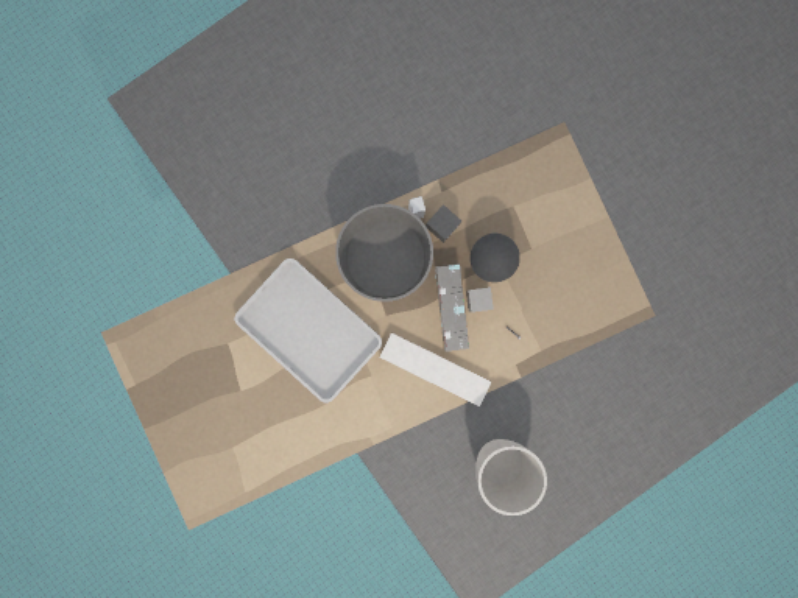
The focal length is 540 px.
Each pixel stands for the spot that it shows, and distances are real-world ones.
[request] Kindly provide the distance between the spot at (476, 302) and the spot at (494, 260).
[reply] 0.057 m
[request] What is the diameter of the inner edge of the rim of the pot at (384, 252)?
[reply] 0.100 m
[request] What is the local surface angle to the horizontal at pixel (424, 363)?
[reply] 0 degrees
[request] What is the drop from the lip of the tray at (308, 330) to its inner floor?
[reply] 0.012 m
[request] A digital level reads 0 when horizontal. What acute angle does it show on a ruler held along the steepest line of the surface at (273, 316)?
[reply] 0 degrees
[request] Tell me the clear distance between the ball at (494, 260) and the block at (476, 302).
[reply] 0.006 m
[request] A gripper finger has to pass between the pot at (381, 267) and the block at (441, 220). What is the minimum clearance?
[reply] 0.009 m
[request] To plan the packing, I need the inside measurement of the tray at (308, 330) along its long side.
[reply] 0.145 m
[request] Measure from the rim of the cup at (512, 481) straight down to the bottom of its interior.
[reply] 0.068 m
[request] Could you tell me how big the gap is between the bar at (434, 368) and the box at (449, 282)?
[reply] 0.009 m
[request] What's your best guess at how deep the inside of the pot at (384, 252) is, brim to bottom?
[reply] 0.061 m
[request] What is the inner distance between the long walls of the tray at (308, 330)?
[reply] 0.095 m
